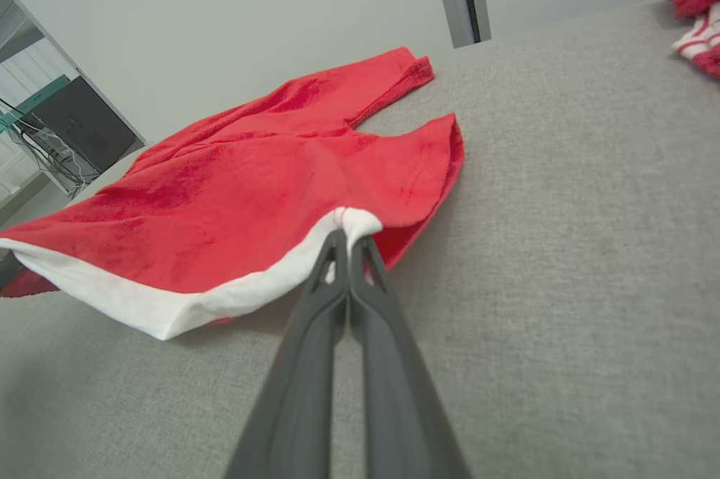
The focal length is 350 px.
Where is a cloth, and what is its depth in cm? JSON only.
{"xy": [192, 241], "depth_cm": 21.1}
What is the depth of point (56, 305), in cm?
29.5
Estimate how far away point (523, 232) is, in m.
0.15
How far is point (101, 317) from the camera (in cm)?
25.0
